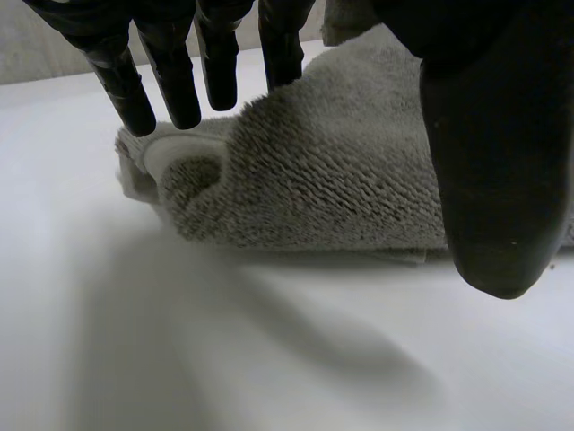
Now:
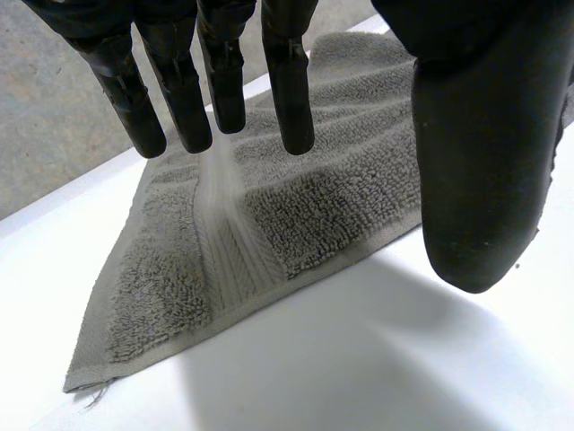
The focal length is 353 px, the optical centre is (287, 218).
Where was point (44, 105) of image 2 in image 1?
out of view
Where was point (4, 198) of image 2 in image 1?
out of view
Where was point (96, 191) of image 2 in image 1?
out of view
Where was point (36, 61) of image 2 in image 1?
out of view
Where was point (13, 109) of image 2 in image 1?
out of view
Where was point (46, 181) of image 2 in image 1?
out of view
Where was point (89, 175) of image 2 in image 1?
out of view
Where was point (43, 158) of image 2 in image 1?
out of view
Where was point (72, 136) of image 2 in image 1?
out of view
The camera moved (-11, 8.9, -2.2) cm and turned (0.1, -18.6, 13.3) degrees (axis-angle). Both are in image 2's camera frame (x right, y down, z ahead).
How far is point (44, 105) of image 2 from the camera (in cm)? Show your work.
In image 1: out of view, so can't triangulate
Depth by eye ≈ 54.8 cm
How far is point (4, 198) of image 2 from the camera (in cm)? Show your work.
In image 1: out of view, so can't triangulate
Depth by eye ≈ 55.9 cm
